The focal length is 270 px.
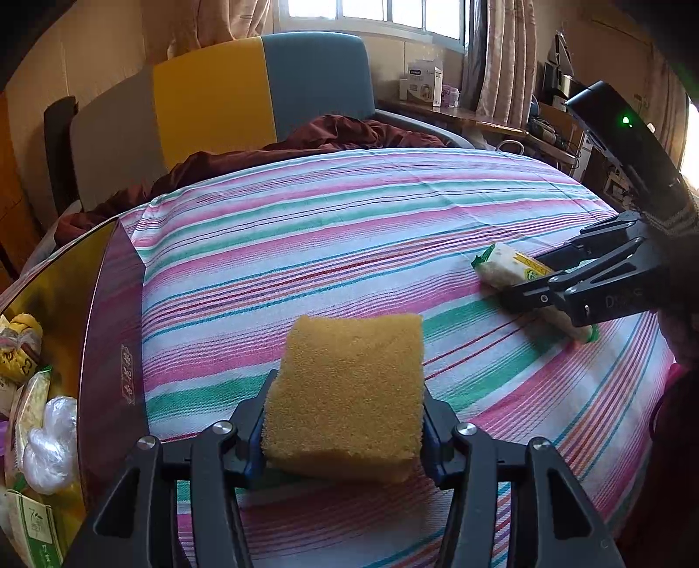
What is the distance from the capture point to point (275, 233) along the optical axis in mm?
214

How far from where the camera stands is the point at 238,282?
172 mm

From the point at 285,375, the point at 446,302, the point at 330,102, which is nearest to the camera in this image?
the point at 285,375

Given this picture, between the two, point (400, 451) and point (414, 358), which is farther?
point (414, 358)

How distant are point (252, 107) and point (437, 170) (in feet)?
2.214

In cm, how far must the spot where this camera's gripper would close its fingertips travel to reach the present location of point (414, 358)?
4.7

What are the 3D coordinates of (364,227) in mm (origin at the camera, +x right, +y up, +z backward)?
(17, 64, -219)

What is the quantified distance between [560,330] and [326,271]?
0.564 feet

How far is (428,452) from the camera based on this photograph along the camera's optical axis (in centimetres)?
7.2

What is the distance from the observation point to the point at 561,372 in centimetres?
11.9

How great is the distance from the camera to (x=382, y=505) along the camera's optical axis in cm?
8.3

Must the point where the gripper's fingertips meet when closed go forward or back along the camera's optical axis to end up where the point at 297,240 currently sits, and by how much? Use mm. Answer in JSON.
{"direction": "forward", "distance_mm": 75}

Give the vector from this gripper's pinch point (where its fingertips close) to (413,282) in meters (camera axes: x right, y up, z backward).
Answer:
(0.046, 0.048, -0.043)

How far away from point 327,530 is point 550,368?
0.481 feet

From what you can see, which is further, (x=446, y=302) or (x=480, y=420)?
(x=446, y=302)

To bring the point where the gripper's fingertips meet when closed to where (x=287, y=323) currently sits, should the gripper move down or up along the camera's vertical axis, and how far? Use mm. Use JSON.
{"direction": "up", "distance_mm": 24}

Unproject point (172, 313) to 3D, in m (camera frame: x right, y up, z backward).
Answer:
(-0.114, -0.007, -0.152)

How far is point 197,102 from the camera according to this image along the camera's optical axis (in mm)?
558

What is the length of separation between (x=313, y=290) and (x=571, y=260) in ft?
0.633

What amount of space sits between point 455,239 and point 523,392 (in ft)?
0.463

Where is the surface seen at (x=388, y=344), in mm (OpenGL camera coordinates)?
(17, -16, -99)

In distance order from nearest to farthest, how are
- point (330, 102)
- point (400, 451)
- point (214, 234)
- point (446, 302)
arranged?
point (400, 451) → point (446, 302) → point (214, 234) → point (330, 102)

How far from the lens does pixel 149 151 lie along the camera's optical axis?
1.893 feet

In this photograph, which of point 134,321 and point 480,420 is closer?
point 480,420

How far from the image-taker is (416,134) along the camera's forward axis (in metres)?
0.555

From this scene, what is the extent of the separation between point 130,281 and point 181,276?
0.140ft

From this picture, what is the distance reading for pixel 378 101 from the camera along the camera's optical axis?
1000 millimetres
